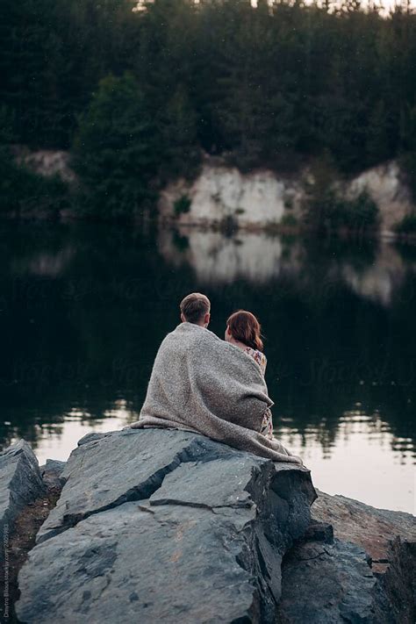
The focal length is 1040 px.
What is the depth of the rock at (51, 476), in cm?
899.2
